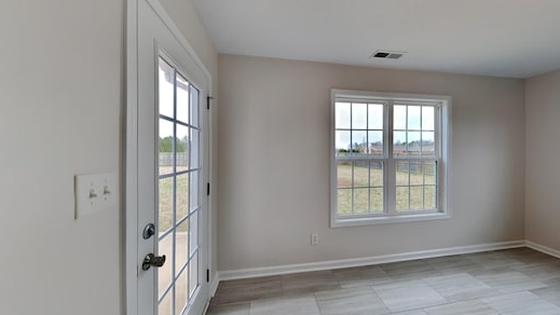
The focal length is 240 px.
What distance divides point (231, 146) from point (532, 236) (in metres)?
4.16

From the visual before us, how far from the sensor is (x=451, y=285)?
2.29 metres

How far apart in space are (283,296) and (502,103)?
3.69 meters

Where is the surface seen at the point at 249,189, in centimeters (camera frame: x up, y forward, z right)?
(-35, 259, -31)

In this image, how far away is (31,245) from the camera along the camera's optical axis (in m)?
0.57

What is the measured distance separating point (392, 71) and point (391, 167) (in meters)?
1.17

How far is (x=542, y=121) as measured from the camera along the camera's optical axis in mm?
3015

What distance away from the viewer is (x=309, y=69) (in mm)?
2707

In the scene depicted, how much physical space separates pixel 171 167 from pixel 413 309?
2208mm

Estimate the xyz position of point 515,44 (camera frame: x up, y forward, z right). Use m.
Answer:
(1.07, 2.23, 2.25)

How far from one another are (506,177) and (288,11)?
3560 mm

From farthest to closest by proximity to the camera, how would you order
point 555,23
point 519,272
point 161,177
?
point 519,272, point 555,23, point 161,177

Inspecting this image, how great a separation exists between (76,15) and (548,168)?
4642 millimetres

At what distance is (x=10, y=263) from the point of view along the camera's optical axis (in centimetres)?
52

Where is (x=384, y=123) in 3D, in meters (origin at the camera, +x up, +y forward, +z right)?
(0.42, 2.96, 1.32)

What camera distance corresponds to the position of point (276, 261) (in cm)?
262

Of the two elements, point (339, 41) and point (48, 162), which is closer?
point (48, 162)

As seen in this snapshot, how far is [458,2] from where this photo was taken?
1.65 metres

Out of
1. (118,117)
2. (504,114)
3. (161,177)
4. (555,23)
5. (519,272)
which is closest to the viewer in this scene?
(118,117)

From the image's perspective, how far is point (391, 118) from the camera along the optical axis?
2953 millimetres

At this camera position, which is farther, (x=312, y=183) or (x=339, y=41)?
(x=312, y=183)

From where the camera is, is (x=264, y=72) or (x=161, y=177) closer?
(x=161, y=177)

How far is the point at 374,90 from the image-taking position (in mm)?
2858
